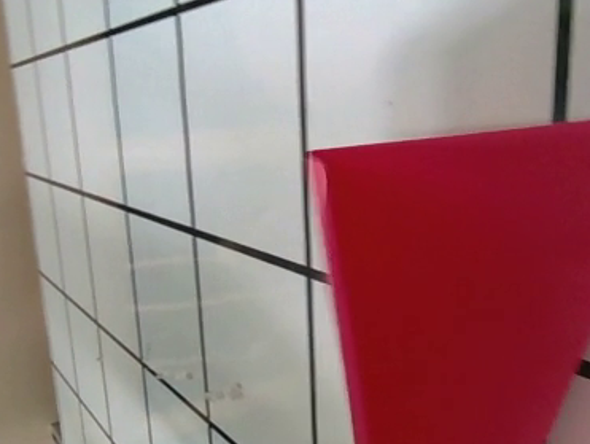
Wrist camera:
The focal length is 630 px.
**Give me the depth of the paper at (479, 274). [cm] A rough figure will do.**
12 centimeters

**How far into the scene is the spot at (337, 433), counting from the camera in cm? A rough figure will do.**
22 centimeters

**Is the spot at (525, 354) nearer to the point the photo was taken from than the spot at (277, 257)?**
Yes

**What's the camera's distance to the spot at (126, 379) in cm? A rough figure will do.**
45 centimeters

**Is the spot at (132, 223) less than 20 centimeters from the camera?**
No

**what is distance between the paper at (479, 274) and the spot at (306, 91)
[cm] A rough figure will do.**
11 centimeters

**how far away is the spot at (306, 91) from the camera in this shot
[cm] A rough figure will do.**
21 centimeters

